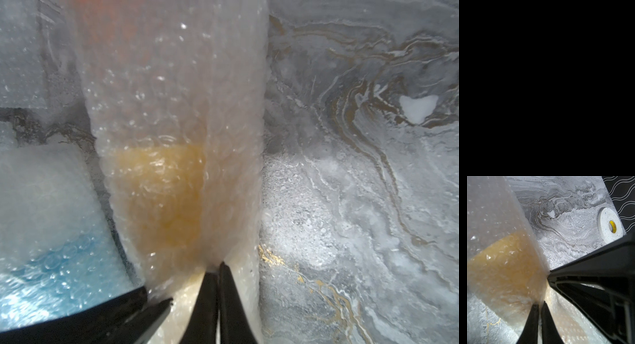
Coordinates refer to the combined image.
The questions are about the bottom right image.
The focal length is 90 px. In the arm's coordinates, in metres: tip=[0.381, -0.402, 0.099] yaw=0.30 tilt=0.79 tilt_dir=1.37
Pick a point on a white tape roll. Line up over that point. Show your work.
White tape roll: pixel (609, 223)
Going straight down, the gripper lands at: (521, 295)
Error right in the picture ≈ 0.296 m
Error up in the picture ≈ 0.195 m
Picture right, in the arm's axes = (cos(yaw), sin(yaw)) = (cos(0.30), sin(0.30)) = (0.955, 0.296)
Picture up, in the arm's axes = (-sin(yaw), cos(yaw)) = (-0.296, 0.955)
Move = error right · picture right + error up · picture up = 0.296 · (0.955, 0.296) + 0.195 · (-0.296, 0.955) = (0.225, 0.274) m
New position = tip + move = (0.381, -0.402) + (0.225, 0.274) = (0.606, -0.128) m
Length of the move = √(0.225² + 0.274²) = 0.355 m
Already lined up (within 0.02 m)? 0.355 ≥ 0.02, so no
